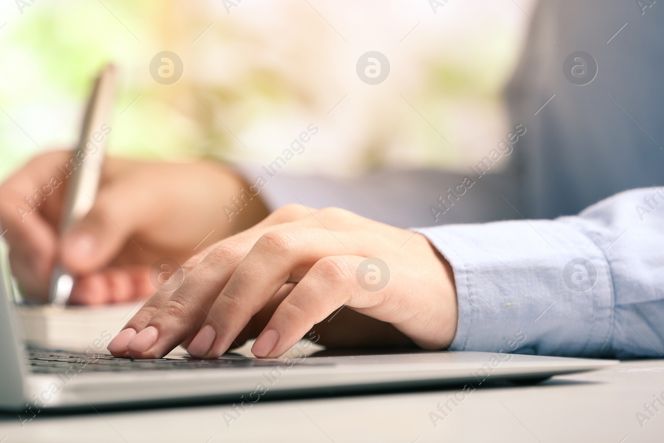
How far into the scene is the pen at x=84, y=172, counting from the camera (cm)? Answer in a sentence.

Relative to the camera, the pen at x=84, y=172 sits at a depth of 40.1 cm.

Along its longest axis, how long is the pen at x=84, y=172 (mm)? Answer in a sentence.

At full length, the pen at x=84, y=172 measures close to 130 mm.

